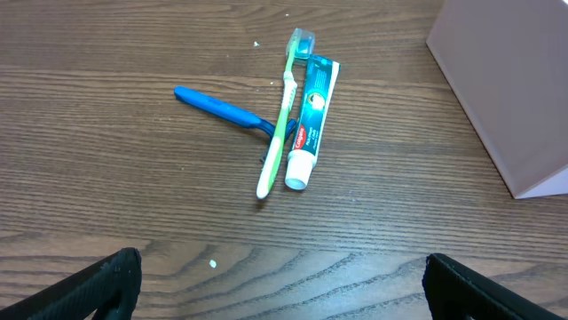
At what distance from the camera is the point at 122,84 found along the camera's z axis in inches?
10.69

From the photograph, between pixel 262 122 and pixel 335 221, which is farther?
pixel 262 122

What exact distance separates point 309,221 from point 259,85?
0.14m

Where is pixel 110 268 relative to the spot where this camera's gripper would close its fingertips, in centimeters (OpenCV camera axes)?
(-4.8, -0.4, -1.6)

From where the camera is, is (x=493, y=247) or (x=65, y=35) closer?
(x=493, y=247)

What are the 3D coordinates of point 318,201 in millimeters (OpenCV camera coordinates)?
(24, 29, 208)

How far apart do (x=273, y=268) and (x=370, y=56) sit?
0.23 meters

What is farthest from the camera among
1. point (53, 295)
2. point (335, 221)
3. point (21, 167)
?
point (21, 167)

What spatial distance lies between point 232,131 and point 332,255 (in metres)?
0.13

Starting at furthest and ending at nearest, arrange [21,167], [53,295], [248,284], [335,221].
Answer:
[21,167], [335,221], [248,284], [53,295]

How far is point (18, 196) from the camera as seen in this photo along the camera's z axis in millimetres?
209

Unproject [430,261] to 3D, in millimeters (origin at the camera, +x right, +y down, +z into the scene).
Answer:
(47, 32, 92)

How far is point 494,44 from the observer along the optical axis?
210 mm

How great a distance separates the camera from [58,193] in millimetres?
210

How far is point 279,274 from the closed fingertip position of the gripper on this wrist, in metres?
0.09

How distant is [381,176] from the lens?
0.22 metres

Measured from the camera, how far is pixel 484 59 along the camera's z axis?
0.22m

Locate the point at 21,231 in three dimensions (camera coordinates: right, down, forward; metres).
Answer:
(-0.180, 0.048, 0.195)

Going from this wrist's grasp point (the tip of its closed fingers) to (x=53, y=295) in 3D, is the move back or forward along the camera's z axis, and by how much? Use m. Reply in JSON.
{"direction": "back", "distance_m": 0.033}

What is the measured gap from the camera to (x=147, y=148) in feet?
0.76

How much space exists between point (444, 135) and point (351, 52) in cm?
12.6

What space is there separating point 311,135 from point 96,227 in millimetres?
165

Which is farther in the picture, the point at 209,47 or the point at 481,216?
the point at 209,47

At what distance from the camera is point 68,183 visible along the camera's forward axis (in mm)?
214

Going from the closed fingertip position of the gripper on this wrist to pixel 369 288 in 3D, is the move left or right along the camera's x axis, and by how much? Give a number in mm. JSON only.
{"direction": "right", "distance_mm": 53}

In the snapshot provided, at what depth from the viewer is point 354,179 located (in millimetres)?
218

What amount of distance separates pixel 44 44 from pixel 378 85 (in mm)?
349
